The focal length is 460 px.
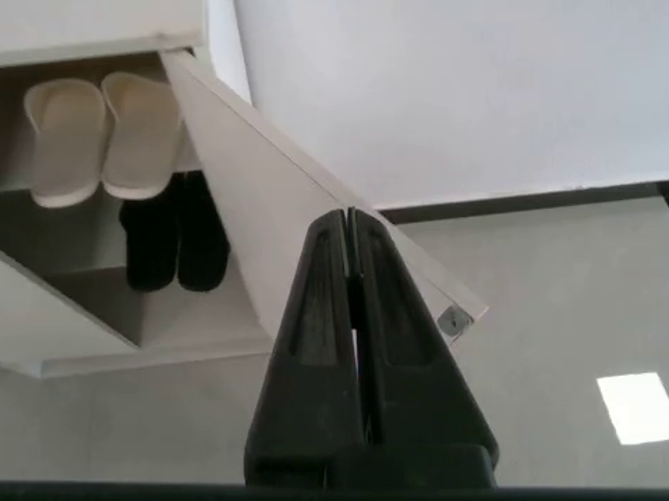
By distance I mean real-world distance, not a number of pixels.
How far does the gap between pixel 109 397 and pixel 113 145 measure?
72.1cm

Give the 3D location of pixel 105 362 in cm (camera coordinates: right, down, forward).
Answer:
(-53.3, 26.0, 103.2)

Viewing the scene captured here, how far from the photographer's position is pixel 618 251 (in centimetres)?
117.3

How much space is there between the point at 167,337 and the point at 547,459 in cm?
83.2

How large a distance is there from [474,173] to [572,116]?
0.652 ft

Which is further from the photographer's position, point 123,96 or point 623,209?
point 623,209

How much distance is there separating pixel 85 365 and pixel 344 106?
2.741 ft

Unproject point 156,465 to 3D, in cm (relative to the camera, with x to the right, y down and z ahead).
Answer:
(-38.4, 46.5, 96.3)

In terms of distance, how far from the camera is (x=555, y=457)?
97.2cm

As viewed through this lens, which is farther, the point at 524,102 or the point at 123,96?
the point at 524,102

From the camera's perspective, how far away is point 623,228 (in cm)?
119.6

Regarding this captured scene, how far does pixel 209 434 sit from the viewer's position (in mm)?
991

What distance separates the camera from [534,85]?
2.502 ft

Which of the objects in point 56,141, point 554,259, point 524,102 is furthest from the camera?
point 554,259

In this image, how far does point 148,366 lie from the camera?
1039 millimetres

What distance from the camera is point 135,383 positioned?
1026mm

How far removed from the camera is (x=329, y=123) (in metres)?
0.758

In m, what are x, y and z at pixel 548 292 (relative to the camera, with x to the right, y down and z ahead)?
(0.520, 0.103, 1.130)

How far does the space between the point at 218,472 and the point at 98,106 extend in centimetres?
77.3

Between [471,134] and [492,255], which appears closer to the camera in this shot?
[471,134]

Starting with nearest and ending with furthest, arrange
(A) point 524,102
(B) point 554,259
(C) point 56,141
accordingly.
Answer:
(C) point 56,141 → (A) point 524,102 → (B) point 554,259

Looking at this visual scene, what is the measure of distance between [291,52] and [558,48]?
40.7 cm

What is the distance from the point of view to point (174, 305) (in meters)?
0.960
